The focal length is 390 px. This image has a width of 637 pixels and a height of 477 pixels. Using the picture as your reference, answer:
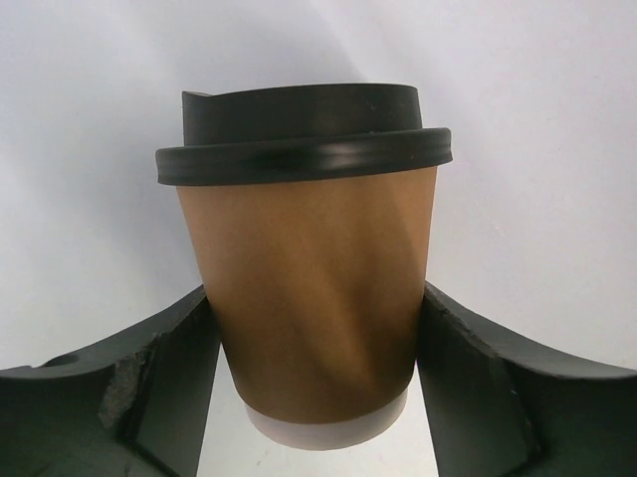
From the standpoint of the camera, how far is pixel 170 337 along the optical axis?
9.2cm

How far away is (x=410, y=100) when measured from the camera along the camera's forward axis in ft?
0.33

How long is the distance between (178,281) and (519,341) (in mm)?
137

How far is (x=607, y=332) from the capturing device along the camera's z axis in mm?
170

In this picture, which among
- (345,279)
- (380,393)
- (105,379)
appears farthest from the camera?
(380,393)

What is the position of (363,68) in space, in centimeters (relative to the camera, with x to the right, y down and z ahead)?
(1.7, -7.0, 16.0)

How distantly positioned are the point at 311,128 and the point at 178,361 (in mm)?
67

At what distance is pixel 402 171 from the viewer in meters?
0.09

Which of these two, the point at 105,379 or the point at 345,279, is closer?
the point at 105,379

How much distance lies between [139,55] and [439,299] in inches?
6.04

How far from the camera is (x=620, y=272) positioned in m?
0.17

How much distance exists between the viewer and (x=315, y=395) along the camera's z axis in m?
0.11

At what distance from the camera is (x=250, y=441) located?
0.18 metres

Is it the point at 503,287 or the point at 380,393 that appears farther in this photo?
the point at 503,287

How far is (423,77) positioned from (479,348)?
0.12 metres

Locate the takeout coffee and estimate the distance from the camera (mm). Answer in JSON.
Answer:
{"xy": [310, 288], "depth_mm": 95}

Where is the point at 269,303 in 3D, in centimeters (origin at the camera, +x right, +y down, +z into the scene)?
(-1.4, 1.7, 9.8)

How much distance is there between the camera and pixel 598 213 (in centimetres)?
16.4
